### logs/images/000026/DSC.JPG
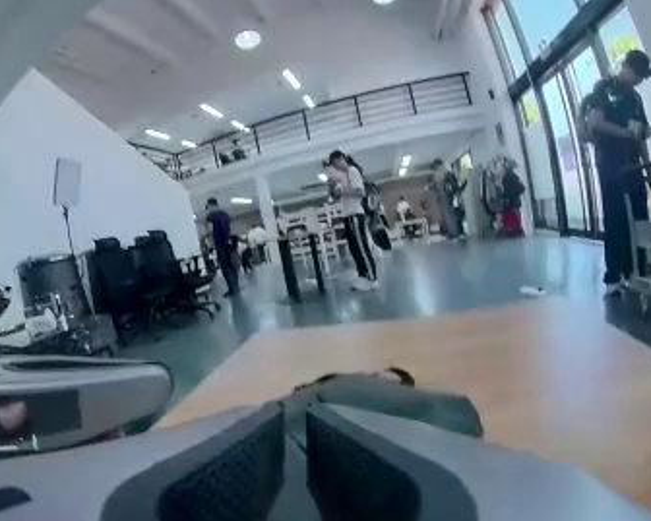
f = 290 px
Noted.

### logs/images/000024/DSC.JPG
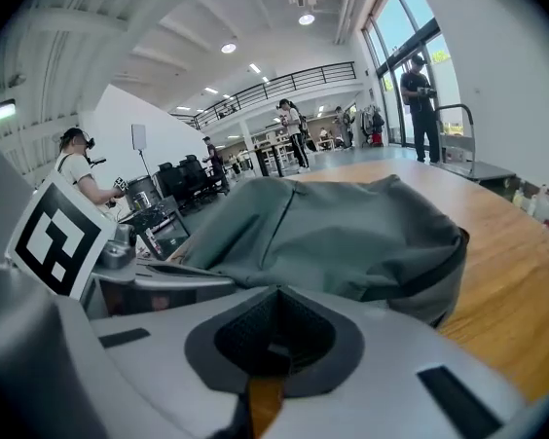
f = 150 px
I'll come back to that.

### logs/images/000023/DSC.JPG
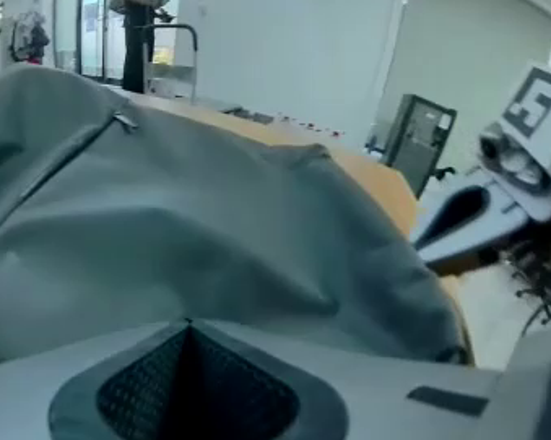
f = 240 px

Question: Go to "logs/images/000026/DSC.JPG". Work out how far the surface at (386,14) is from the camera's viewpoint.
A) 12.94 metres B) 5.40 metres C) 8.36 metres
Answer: B

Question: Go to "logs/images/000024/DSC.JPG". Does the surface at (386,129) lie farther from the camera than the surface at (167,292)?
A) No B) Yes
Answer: B

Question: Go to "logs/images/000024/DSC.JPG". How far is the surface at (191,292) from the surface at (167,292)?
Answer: 0.02 metres

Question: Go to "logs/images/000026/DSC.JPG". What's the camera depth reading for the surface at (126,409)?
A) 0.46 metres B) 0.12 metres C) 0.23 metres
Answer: B

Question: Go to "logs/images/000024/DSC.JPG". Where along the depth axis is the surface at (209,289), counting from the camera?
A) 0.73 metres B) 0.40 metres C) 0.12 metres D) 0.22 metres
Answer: C

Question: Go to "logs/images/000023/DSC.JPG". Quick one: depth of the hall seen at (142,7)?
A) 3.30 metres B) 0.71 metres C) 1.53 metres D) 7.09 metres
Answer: C

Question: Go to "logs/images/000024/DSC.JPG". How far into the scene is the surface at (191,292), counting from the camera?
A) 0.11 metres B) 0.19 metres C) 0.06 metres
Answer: A

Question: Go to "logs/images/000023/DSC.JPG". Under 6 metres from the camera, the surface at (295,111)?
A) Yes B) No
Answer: A

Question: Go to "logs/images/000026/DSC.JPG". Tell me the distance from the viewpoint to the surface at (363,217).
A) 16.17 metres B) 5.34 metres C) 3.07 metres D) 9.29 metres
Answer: C

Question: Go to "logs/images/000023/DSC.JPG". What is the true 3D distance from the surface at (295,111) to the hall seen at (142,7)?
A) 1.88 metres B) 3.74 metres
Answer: A

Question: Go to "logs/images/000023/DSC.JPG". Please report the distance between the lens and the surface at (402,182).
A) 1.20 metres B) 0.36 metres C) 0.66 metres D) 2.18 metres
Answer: C

